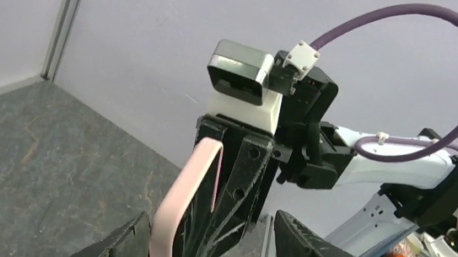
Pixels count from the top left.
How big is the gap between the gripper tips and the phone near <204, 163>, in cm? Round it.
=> approx. 3 cm
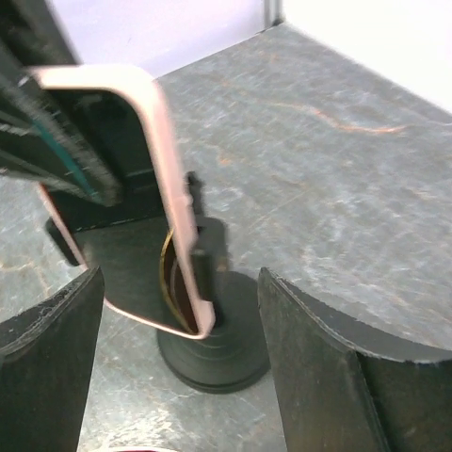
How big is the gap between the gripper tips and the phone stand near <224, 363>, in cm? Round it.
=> approx. 18 cm
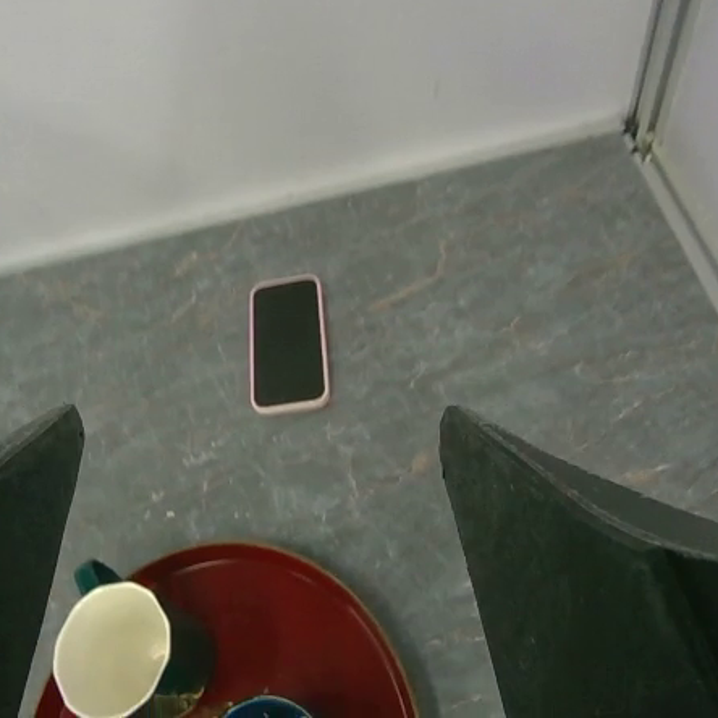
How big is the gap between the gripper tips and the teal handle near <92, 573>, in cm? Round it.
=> approx. 37 cm
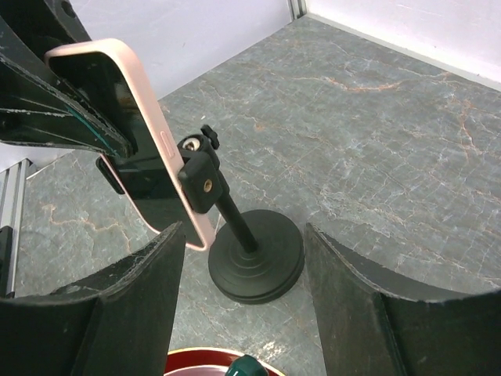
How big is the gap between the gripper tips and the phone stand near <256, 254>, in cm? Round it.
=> approx. 19 cm
